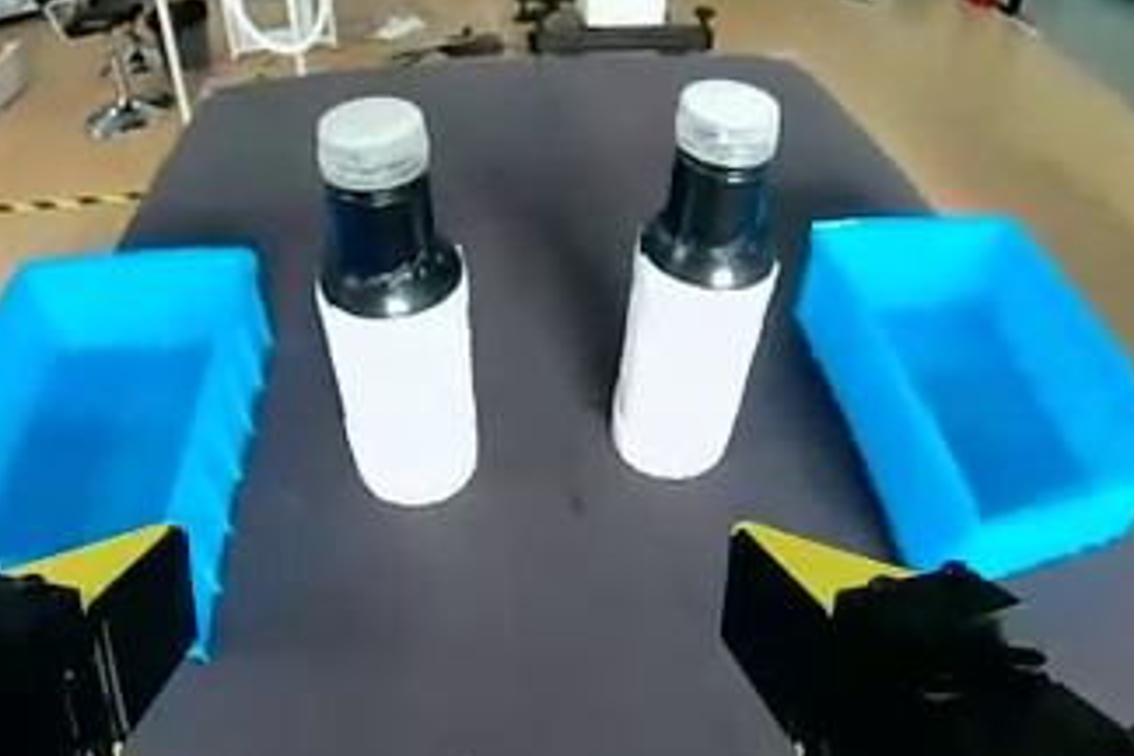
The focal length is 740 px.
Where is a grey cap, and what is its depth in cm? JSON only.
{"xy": [372, 141], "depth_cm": 25.1}
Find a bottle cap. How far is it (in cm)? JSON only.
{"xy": [729, 124], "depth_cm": 26.0}
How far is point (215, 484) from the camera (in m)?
0.327
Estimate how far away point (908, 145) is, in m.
2.215
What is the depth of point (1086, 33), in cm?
280.3
